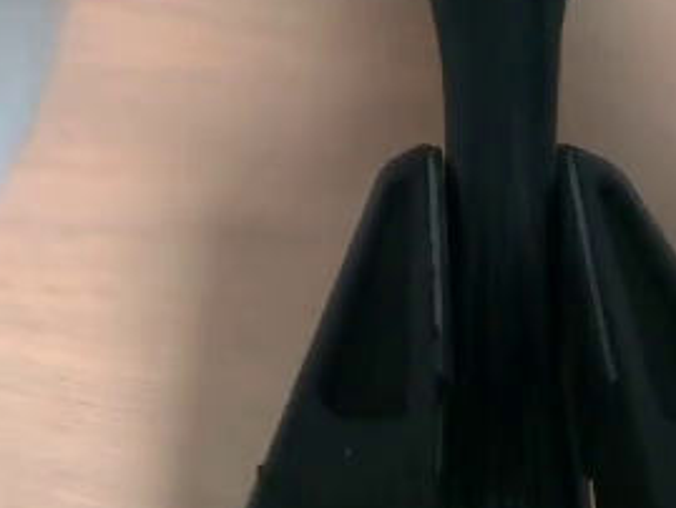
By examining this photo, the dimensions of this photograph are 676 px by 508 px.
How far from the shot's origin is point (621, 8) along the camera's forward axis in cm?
19.8

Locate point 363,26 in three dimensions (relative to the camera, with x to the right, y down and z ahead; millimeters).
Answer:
(6, -57, 203)

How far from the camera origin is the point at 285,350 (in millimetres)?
178

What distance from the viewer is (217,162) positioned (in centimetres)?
19.4

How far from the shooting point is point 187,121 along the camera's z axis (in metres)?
0.198

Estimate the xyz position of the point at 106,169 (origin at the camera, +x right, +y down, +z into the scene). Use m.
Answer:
(-0.053, -0.020, 0.195)

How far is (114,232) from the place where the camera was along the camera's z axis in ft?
0.627

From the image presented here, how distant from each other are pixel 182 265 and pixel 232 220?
0.015 meters

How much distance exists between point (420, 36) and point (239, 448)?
106 mm

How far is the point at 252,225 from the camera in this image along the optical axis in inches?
7.43

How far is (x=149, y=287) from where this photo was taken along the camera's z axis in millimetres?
187

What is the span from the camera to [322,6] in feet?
0.677

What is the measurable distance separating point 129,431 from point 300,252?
0.166 ft

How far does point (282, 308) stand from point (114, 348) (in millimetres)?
36

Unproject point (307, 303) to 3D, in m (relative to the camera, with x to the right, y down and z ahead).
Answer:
(-0.006, 0.010, 0.179)

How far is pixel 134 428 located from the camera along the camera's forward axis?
0.581 ft
